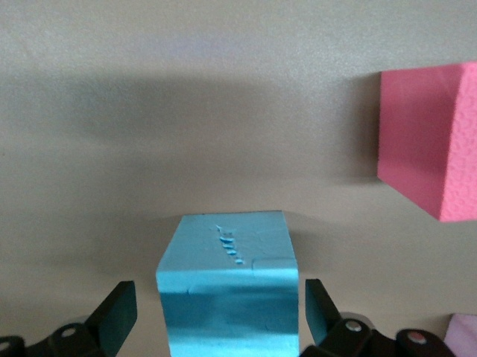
Prompt: With zero at the image's left edge, would a horizontal ruler reading at the deep pink block at <428, 122> exceed one at the light blue block at <227, 275>?
(A) no (B) yes
Response: (B) yes

Prompt: In a mirror-image copy of the picture, is the light blue block at <227, 275> farther right than the deep pink block at <428, 122>?
(A) no (B) yes
Response: (B) yes

